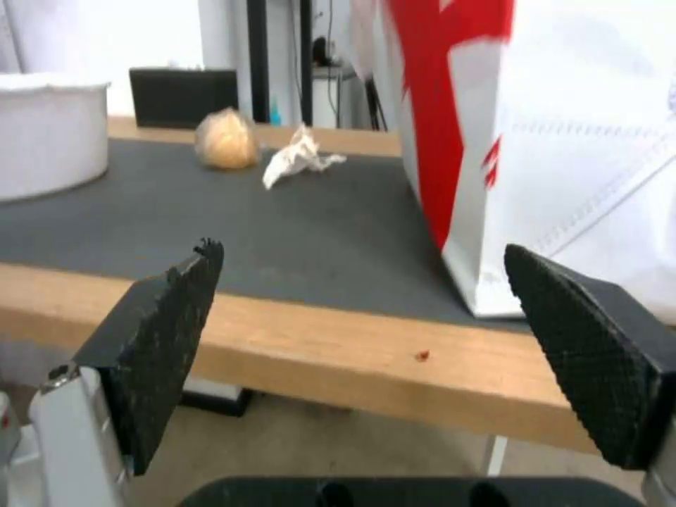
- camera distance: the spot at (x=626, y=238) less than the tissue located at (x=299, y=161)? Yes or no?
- yes
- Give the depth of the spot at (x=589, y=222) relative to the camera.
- 20.5 centimeters
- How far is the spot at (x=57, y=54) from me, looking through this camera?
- 91.8 centimeters
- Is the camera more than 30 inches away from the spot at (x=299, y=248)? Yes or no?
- no
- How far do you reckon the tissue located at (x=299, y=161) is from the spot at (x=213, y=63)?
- 59.3 centimeters
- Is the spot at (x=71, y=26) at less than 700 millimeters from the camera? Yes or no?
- no
